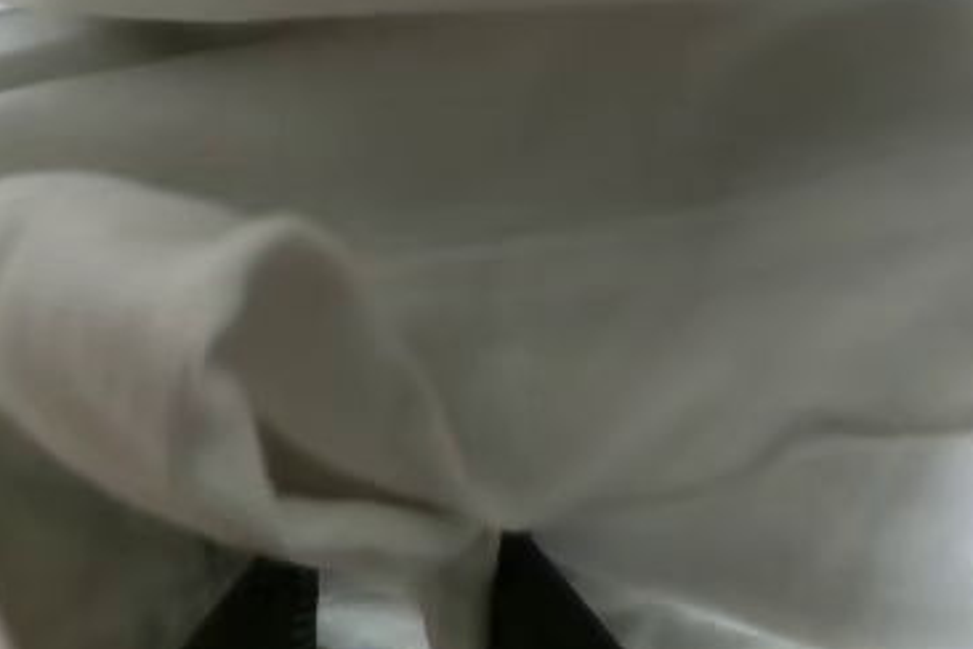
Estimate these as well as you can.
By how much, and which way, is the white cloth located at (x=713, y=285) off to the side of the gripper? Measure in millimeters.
Maybe 34 mm right.
